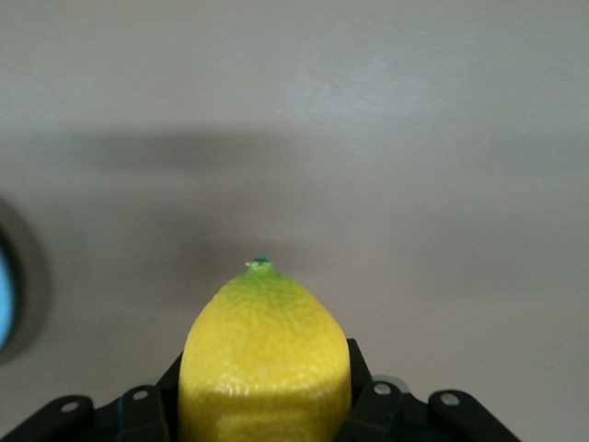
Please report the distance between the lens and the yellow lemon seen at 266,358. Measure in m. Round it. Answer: 0.10 m
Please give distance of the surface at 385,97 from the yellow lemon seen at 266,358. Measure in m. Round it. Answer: 0.24 m
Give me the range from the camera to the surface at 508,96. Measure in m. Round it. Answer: 0.28 m
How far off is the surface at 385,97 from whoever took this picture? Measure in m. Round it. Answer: 0.28 m
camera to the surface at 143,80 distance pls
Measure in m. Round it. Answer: 0.27 m
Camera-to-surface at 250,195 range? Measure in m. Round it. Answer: 0.30 m
